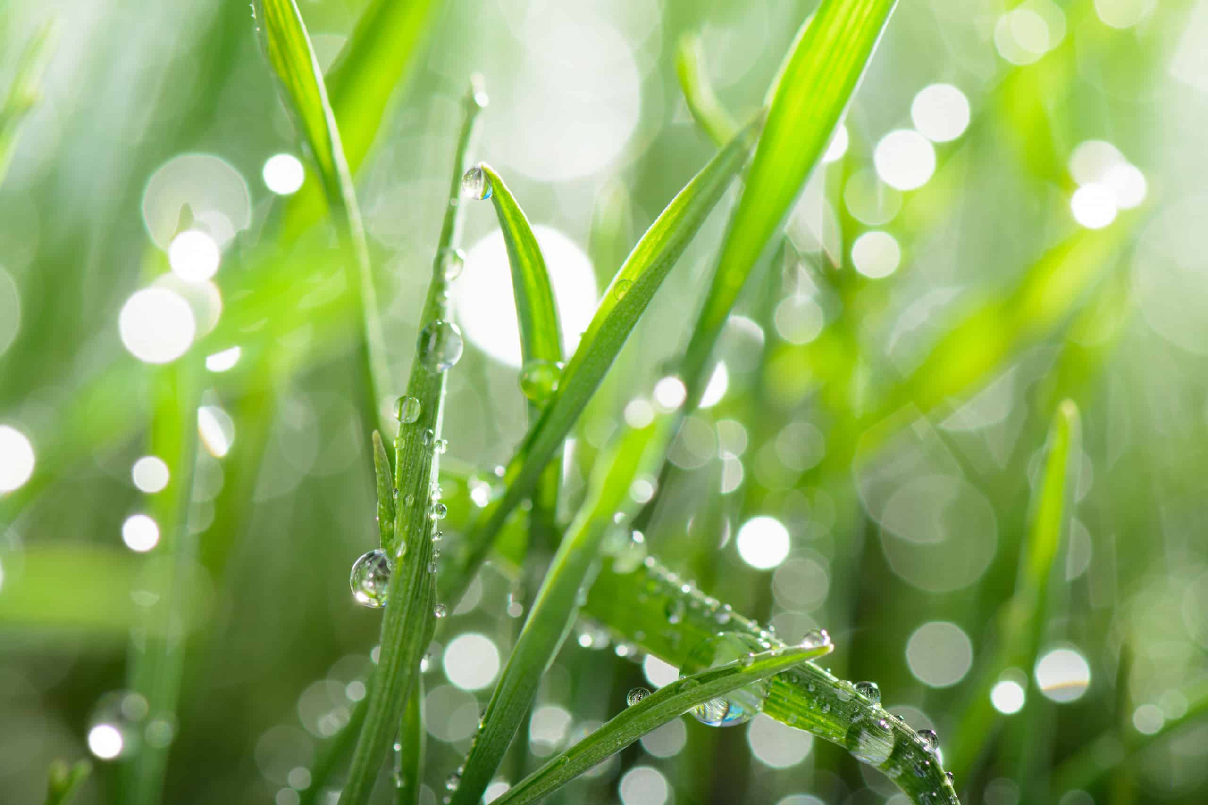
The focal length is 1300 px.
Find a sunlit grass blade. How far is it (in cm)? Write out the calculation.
Pixel: (605, 340)
Opposite edges: (446, 587), (754, 123)
Size in the image = √((754 - 446)² + (587 - 123)²) = 557 px
Real size ≈ 3.0 cm
Distance from the camera = focal length · real size / size in the image = 1300 · 3.0 / 557 = 7.0 cm
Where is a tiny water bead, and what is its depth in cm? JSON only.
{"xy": [734, 699], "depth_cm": 6.9}
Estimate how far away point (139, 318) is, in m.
0.093
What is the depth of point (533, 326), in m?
0.075
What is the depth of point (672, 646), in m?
0.076
